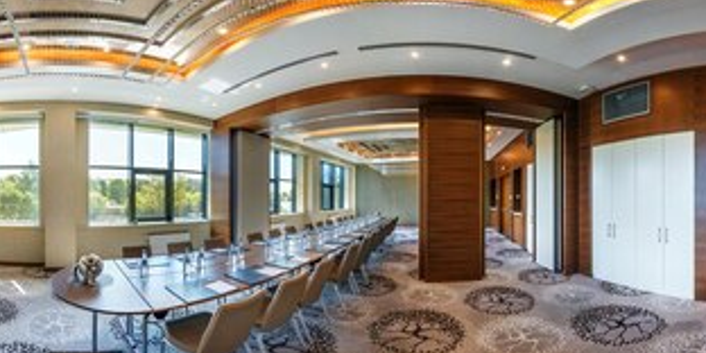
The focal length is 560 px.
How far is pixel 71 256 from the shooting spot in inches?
350

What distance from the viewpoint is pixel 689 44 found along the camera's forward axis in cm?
602

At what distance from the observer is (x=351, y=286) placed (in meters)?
7.13

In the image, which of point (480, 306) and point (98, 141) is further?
point (98, 141)

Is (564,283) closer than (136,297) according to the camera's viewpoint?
No

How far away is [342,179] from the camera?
20.1 m

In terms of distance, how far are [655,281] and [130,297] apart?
19.9ft

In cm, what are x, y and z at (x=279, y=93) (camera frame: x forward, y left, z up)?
(870, 117, 126)

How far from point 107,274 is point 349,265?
2810mm

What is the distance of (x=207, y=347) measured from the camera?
328 cm

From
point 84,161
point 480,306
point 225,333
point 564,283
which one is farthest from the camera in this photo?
point 84,161

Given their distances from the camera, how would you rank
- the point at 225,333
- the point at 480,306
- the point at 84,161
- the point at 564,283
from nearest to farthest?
the point at 225,333, the point at 480,306, the point at 564,283, the point at 84,161

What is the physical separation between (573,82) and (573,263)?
2.62m

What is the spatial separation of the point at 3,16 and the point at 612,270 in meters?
7.66

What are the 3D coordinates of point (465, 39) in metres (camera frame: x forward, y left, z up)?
(6.14, -1.15, 1.43)

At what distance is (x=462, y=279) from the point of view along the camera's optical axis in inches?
304

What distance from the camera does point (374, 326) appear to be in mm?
5241

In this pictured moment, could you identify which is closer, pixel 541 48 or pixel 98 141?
pixel 541 48

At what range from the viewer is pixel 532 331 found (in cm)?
522

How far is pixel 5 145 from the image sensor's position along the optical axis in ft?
30.0

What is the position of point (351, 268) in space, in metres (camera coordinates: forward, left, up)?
(6.74, 0.04, -1.11)

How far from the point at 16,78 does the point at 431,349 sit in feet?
21.1

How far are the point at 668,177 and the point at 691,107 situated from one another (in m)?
0.83
